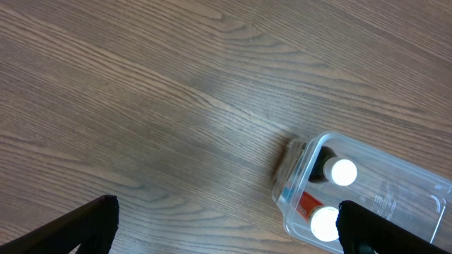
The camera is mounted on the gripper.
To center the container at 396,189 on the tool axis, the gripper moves 29 cm to the right and 19 cm down.
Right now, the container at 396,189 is 41 cm from the gripper tips.
